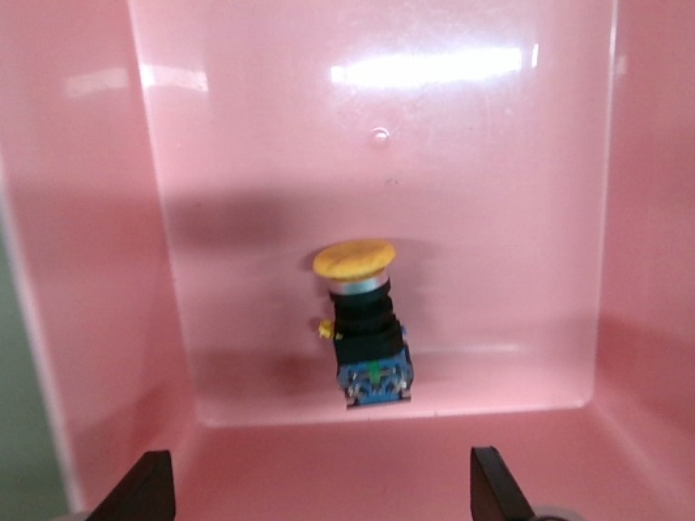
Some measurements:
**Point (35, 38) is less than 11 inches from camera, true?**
yes

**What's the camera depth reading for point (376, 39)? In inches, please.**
9.1

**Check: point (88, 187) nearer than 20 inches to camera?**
yes

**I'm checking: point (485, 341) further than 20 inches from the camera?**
no

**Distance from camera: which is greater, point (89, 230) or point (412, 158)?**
point (412, 158)

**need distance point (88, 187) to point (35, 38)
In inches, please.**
2.1

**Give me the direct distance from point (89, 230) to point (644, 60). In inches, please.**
9.3

